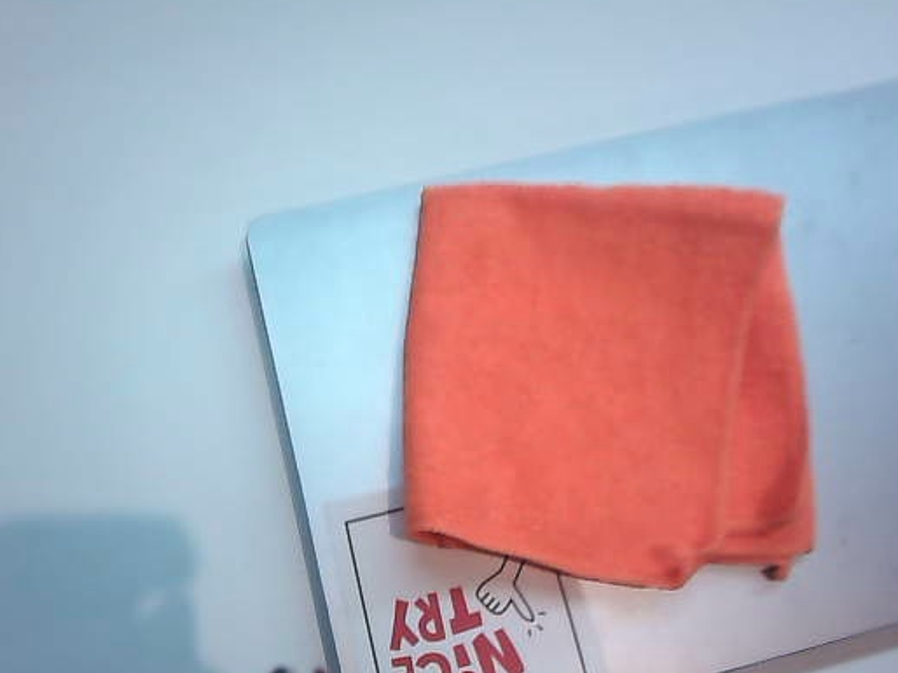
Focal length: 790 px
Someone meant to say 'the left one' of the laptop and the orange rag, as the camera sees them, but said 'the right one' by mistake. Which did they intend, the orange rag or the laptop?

the laptop

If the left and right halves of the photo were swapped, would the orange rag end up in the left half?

yes

